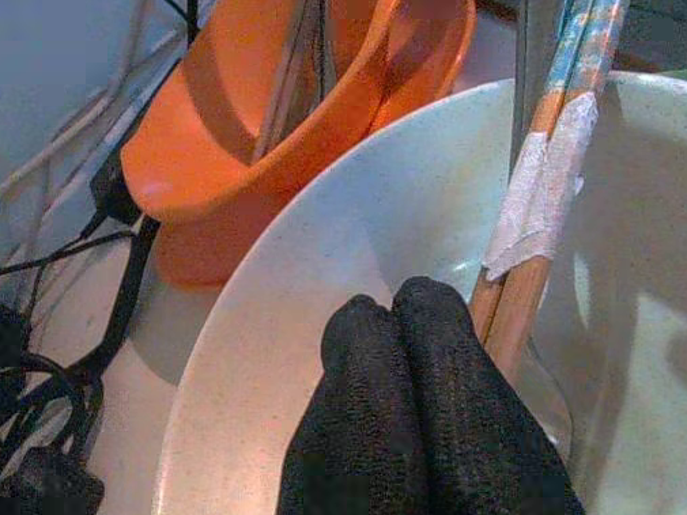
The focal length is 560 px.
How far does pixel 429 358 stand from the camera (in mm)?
72

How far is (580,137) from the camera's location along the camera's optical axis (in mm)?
98

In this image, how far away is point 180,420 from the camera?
15.4cm

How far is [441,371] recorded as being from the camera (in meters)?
0.07

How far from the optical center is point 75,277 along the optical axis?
45.9cm

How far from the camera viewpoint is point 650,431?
0.409 ft

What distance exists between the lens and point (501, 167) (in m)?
0.13

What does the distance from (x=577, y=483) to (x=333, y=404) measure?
10.0 centimetres

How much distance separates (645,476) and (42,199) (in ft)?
1.56

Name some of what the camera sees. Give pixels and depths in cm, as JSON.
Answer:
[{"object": "chopsticks", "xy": [551, 184], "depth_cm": 9.7}]

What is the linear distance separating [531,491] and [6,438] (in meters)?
0.43

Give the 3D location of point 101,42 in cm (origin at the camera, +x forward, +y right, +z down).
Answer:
(41.0, -17.8, -15.8)

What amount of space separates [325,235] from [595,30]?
0.272 feet

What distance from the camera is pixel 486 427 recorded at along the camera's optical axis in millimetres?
61

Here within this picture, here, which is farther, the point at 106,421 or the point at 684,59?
the point at 106,421

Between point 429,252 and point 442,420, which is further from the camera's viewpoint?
point 429,252

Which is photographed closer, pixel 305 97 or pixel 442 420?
pixel 442 420

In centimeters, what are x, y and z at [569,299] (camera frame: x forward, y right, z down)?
(14.5, 6.0, 1.1)
